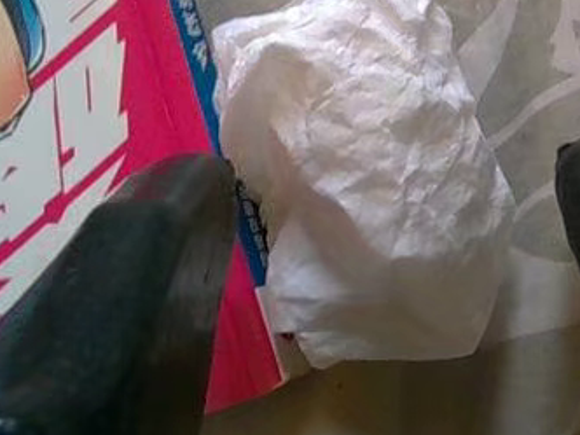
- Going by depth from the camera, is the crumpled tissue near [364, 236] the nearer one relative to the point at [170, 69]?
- yep
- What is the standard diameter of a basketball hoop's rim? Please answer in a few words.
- 18 inches (about 46 cm).
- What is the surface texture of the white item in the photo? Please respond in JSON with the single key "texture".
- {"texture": "crumpled"}
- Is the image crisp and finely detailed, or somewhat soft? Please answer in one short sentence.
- The image is somewhat soft and lacks fine detail.
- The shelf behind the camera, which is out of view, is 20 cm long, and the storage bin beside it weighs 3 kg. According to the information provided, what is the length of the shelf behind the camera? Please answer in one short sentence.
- The shelf is 20 cm long.
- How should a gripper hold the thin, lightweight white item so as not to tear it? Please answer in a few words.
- With a gentle, light pinch.
